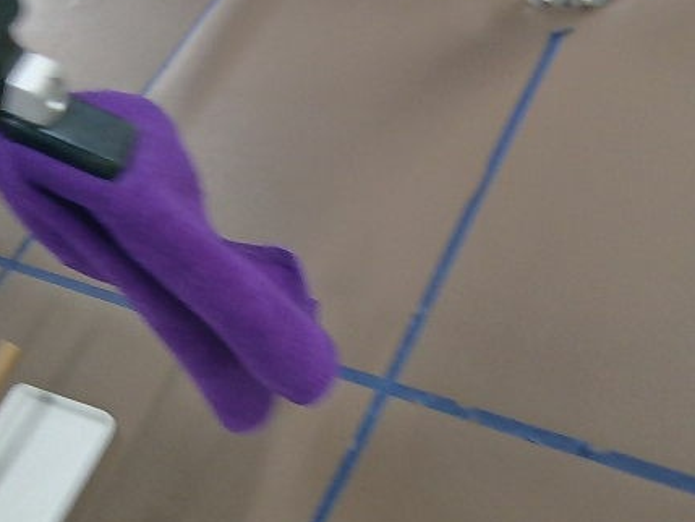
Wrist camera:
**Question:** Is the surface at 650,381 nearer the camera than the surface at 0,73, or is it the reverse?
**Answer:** the surface at 0,73

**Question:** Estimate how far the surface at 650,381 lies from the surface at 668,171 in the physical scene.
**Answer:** approx. 161 millimeters

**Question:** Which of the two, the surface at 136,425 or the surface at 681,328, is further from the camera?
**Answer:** the surface at 136,425

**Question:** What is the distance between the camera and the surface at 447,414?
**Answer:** approx. 467 millimeters

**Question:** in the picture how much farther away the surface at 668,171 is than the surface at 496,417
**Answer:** approx. 72 millimeters

